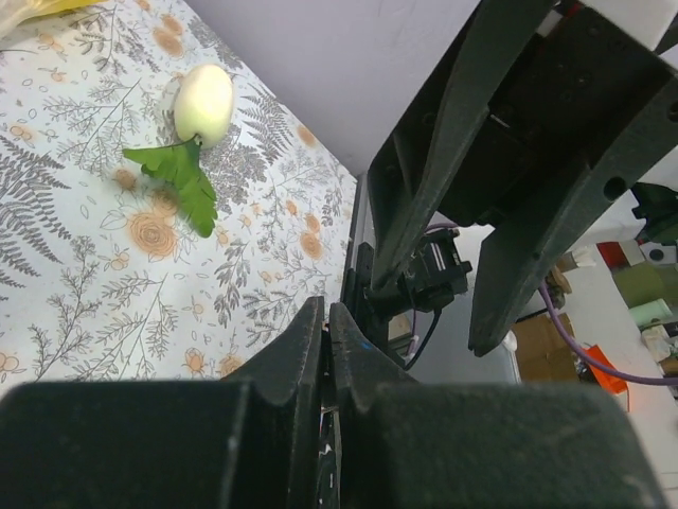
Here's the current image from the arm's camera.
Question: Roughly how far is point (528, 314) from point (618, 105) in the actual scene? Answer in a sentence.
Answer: The direct distance between point (528, 314) and point (618, 105) works out to 257.9 cm.

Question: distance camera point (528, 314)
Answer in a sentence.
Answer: In this image, the depth of point (528, 314) is roughly 247.6 cm.

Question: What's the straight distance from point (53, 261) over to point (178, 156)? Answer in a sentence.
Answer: A string stretched from point (53, 261) to point (178, 156) would measure 14.9 cm.

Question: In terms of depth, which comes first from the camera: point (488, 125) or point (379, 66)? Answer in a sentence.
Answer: Between point (379, 66) and point (488, 125), the nearer to the camera turns out to be point (488, 125).

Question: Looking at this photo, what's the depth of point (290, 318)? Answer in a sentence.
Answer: Point (290, 318) has a depth from the camera of 45.7 cm.

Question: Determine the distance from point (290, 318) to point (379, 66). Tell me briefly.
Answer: Straight-line distance, point (290, 318) to point (379, 66): 42.3 cm.

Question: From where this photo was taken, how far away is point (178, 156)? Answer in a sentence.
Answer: In camera coordinates, point (178, 156) has a depth of 39.2 cm.

